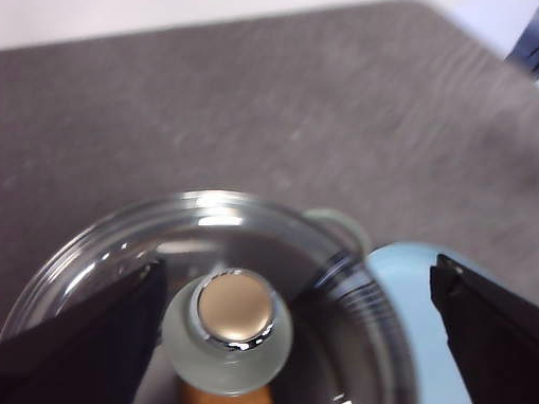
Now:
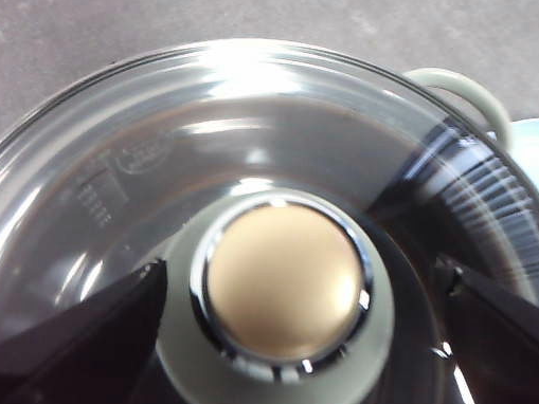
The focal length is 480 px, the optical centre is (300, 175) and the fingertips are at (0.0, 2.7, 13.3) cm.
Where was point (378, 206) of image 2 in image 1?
[295, 304]
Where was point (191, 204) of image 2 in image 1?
[176, 291]
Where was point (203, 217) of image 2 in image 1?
[193, 283]
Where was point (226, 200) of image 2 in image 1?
[205, 275]
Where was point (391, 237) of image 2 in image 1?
[303, 325]
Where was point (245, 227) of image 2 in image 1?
[218, 283]
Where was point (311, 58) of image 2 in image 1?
[248, 205]
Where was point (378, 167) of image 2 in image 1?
[294, 275]
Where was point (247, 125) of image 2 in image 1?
[208, 244]
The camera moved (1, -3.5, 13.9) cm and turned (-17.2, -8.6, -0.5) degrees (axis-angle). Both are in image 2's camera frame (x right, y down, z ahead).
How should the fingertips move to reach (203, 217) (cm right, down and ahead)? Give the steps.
In image 1: (193, 283)
Lens distortion: small
Without the rotation = (193, 283) rotated by (17.2, 8.6, 0.5) degrees = (268, 135)
Disparity in y = 135 - 217 = -82 px
Pixels from centre = 135 - 175 = -40 px
Depth = (focal length * move down - pixels from centre * move ahead) / disparity = (480 * (-3.5) - (-40) * 13.9) / (-82) = (-1680 - (-556)) / (-82) = -1124 / (-82) = 13.7 cm
Right of the camera = (x - centre x) * depth / focal length = (203 - 300) * 13.7 / 480 = -2.8 cm
Down from the camera = (y - centre y) * depth / focal length = (217 - 175) * 13.7 / 480 = 1.2 cm
Offset = (right, down, depth) - fingertips = (-2.8, 1.2, 13.7) - (0.0, 2.7, 13.3) = (-2.8, -1.5, 0.4) cm
Would the fingertips close on that exact spot? maybe
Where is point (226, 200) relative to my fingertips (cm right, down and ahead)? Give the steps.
In image 1: (205, 275)
Lens distortion: small
Without the rotation = (205, 275) rotated by (17.2, 8.6, 0.5) degrees = (279, 128)
Disparity in y = 128 - 200 = -72 px
Pixels from centre = 128 - 175 = -47 px
Depth = (focal length * move down - pixels from centre * move ahead) / disparity = (480 * (-3.5) - (-47) * 13.9) / (-72) = (-1680 - (-653.3)) / (-72) = -1026.7 / (-72) = 14.3 cm
Right of the camera = (x - centre x) * depth / focal length = (226 - 300) * 14.3 / 480 = -2.2 cm
Down from the camera = (y - centre y) * depth / focal length = (200 - 175) * 14.3 / 480 = 0.7 cm
Offset = (right, down, depth) - fingertips = (-2.2, 0.7, 14.3) - (0.0, 2.7, 13.3) = (-2.2, -2.0, 1.0) cm
Would the fingertips close on that exact spot? no
